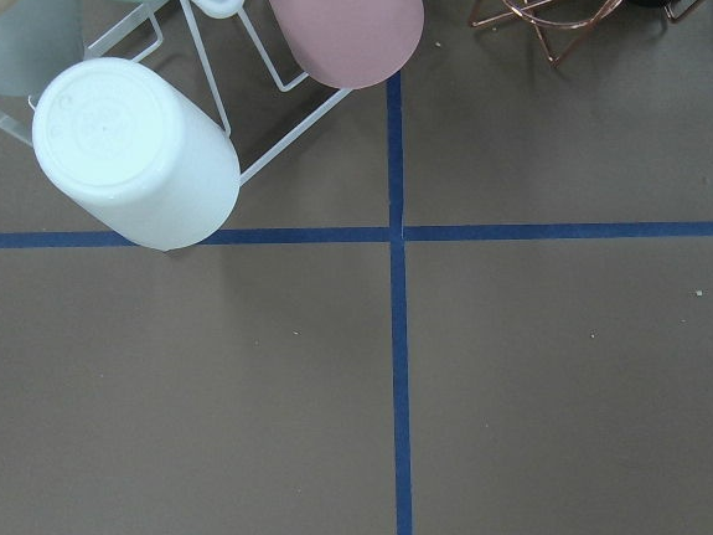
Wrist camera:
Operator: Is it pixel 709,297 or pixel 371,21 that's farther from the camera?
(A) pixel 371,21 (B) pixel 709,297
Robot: B
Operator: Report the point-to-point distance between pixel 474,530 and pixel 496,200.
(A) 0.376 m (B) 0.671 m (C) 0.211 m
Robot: C
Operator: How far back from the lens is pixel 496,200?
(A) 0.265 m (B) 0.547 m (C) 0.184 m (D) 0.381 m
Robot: D
